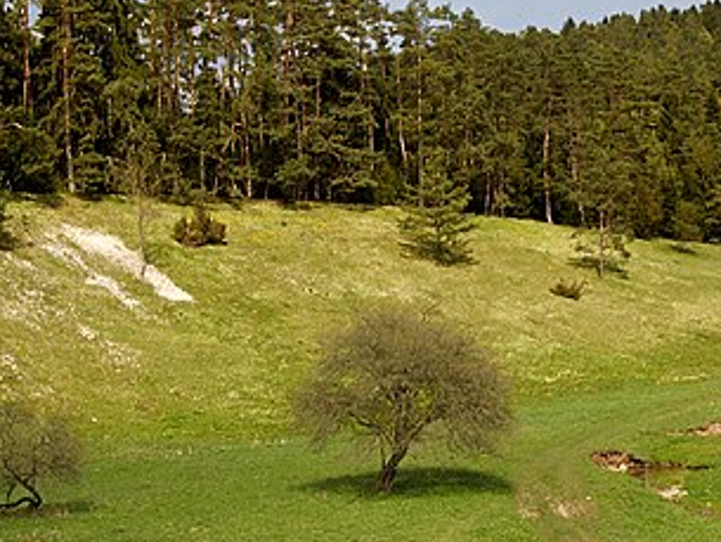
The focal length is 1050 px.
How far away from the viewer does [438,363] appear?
40.7 meters

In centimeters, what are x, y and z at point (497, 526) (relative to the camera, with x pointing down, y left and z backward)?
(875, -469, -3571)

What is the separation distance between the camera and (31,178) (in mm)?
77592

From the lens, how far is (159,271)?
73.6 metres

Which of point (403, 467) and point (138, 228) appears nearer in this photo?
point (403, 467)

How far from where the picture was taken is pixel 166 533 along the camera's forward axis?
115 feet

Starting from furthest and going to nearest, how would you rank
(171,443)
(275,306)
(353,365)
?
(275,306) → (171,443) → (353,365)

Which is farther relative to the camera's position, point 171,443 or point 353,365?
point 171,443

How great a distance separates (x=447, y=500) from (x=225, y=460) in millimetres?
12581

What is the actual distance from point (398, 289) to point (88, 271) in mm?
23279

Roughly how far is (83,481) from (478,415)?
55.7 ft

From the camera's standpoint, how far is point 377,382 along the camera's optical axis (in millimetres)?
40900

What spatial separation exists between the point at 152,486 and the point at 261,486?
4.46 meters

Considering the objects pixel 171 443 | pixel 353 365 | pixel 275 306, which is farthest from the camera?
pixel 275 306

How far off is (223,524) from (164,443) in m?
16.6

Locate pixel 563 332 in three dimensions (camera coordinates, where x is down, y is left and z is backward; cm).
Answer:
(458, -1496, -7723)

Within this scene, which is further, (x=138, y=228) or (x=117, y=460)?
(x=138, y=228)

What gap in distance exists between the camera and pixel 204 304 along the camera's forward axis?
71313mm

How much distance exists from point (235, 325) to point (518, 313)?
22516mm

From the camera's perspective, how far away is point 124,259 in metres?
73.1

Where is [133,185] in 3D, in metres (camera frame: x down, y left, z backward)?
(-6.07, 16.36, -76.05)

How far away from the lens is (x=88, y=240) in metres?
73.7

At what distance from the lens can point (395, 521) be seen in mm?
36534
